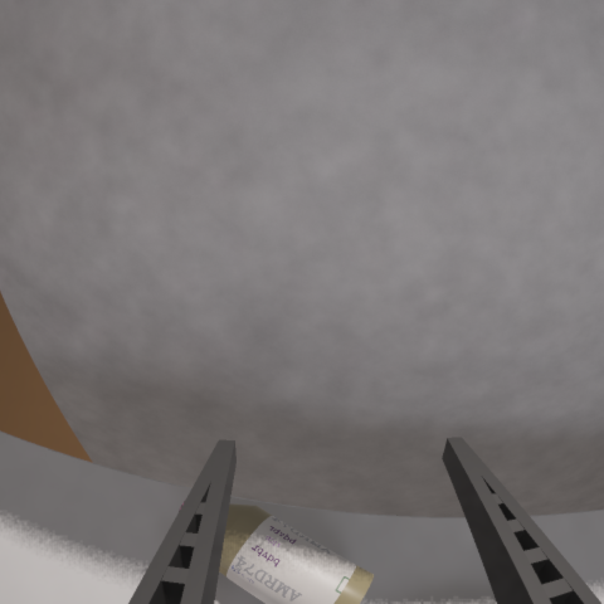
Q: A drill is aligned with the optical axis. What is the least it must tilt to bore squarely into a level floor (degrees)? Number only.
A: 50
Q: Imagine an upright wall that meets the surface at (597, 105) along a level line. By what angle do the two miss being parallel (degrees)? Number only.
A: 0
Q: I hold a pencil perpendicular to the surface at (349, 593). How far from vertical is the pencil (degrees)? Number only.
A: 4
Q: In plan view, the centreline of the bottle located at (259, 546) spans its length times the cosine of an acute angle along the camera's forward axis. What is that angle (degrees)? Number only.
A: 62
